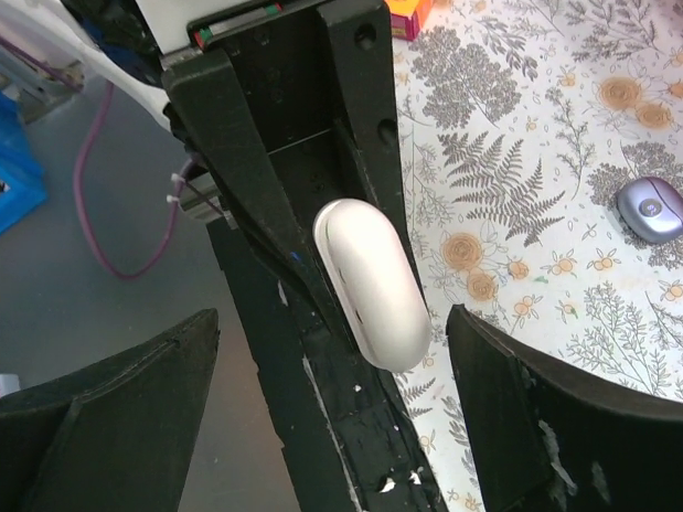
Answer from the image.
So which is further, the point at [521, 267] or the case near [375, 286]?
The point at [521, 267].
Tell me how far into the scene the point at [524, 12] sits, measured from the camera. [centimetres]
50.9 cm.
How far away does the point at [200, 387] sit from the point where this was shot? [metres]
0.127 m.
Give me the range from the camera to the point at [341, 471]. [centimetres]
41.2 cm.
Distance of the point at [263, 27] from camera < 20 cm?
Yes.
